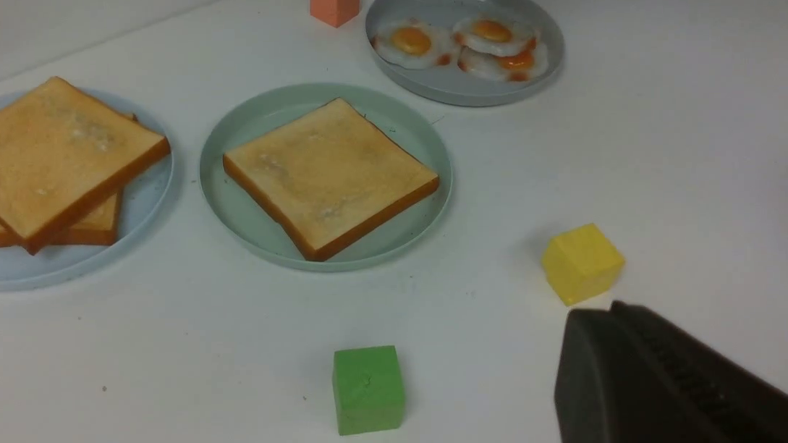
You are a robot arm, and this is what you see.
The true width of the yellow cube at (583,260) is 4.7 centimetres.
Weighing the yellow cube at (583,260) against the green cube at (367,372) for camera distance, the nearer is the green cube.
